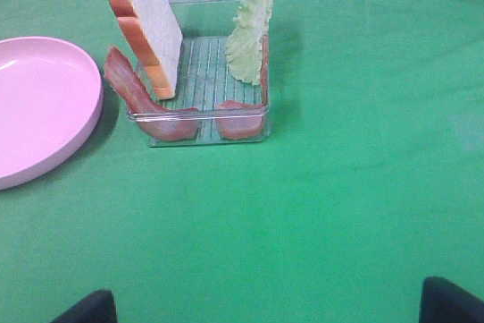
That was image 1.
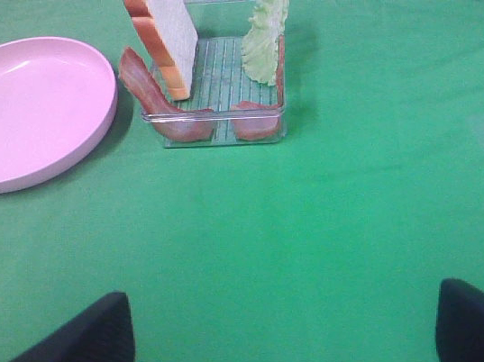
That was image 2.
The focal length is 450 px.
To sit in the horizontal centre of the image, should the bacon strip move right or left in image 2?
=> right
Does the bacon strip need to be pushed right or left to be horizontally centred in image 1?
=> right
